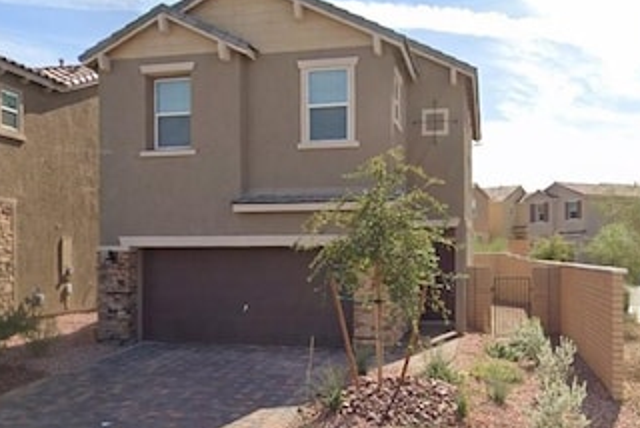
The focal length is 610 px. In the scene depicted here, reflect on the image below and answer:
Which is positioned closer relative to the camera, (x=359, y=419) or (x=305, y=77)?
(x=359, y=419)

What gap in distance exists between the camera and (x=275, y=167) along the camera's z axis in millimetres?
12985

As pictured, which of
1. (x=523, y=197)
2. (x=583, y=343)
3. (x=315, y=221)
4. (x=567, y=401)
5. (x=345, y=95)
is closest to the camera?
(x=567, y=401)

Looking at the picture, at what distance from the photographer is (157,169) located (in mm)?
13525

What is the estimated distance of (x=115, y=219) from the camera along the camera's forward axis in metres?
13.7

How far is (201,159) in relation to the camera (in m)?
13.2

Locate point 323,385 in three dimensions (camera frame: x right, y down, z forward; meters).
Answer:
(0.05, 2.38, 8.35)

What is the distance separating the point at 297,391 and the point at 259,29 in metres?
7.81

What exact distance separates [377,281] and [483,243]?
872 inches

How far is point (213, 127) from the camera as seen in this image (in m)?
13.2

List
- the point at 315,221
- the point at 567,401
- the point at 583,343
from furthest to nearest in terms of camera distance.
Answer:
the point at 583,343, the point at 315,221, the point at 567,401

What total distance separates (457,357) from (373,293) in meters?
3.69

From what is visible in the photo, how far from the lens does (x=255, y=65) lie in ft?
43.6

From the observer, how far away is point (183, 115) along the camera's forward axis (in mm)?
13652

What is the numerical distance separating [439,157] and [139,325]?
774 cm

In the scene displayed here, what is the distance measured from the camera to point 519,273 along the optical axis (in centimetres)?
1766

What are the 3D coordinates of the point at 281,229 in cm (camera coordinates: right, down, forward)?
(-76, 33, 1257)

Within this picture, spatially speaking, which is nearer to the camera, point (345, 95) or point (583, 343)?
point (583, 343)

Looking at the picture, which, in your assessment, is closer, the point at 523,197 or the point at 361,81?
the point at 361,81

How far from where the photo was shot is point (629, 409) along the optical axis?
760cm

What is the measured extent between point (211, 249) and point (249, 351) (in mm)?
2449

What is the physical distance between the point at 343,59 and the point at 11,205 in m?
8.65

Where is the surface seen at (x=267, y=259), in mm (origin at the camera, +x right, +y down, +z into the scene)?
(-1076, 969, 12971)
